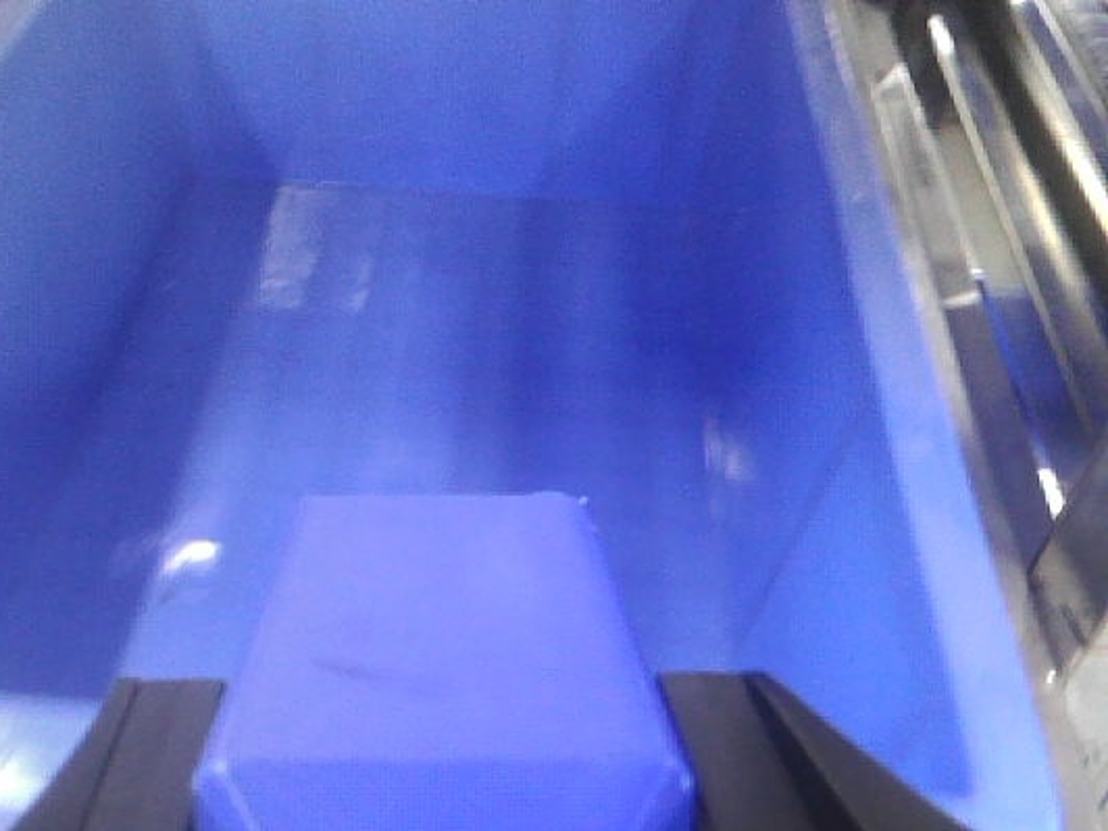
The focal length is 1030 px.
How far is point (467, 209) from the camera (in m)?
0.621
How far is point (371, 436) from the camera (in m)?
0.501
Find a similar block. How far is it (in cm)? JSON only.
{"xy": [442, 711], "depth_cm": 9.2}
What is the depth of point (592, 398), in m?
0.522
